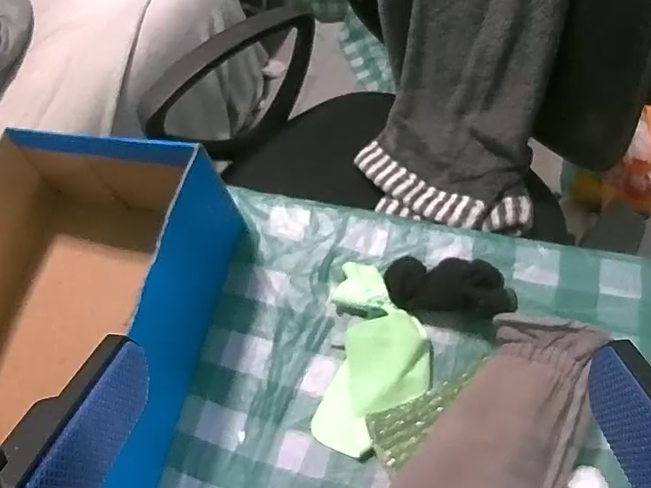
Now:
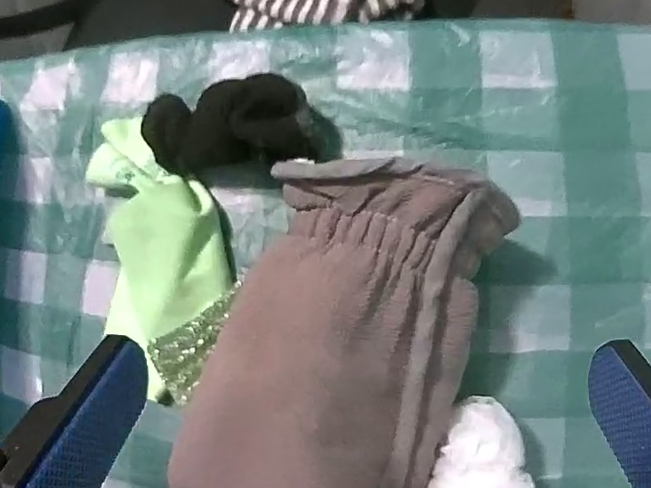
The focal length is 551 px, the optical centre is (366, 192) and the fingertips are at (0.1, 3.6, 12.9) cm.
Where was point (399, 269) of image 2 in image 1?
[564, 381]
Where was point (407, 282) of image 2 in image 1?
[567, 388]
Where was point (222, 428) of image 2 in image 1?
[446, 465]
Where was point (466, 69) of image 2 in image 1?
[590, 281]
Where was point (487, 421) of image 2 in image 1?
[592, 476]
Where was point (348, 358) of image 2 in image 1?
[533, 427]
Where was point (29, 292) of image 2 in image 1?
[249, 366]
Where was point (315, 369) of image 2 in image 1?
[517, 430]
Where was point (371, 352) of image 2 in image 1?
[544, 425]
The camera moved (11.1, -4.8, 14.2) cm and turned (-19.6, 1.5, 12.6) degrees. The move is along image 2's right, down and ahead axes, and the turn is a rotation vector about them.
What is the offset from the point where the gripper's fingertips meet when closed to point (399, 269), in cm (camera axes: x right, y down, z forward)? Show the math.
In image 1: (564, 381)
Lens distortion: too large to triangulate
Estimated depth ~ 18.2 cm
Right of the camera = (x - centre x) * depth / focal length = (399 - 366) * 18.2 / 551 = 1.1 cm
Down from the camera = (y - centre y) * depth / focal length = (269 - 192) * 18.2 / 551 = 2.5 cm
Offset = (right, down, depth) - fingertips = (1.1, 2.5, 18.2) - (0.1, 3.6, 12.9) = (1.0, -1.1, 5.3) cm
Between the fingers? no
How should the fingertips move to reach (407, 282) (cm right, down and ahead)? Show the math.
In image 1: (567, 388)
Lens distortion: too large to triangulate
Estimated depth ~ 18.1 cm
Right of the camera = (x - centre x) * depth / focal length = (407 - 366) * 18.1 / 551 = 1.3 cm
Down from the camera = (y - centre y) * depth / focal length = (282 - 192) * 18.1 / 551 = 3.0 cm
Offset = (right, down, depth) - fingertips = (1.3, 3.0, 18.1) - (0.1, 3.6, 12.9) = (1.2, -0.6, 5.2) cm
Between the fingers? no
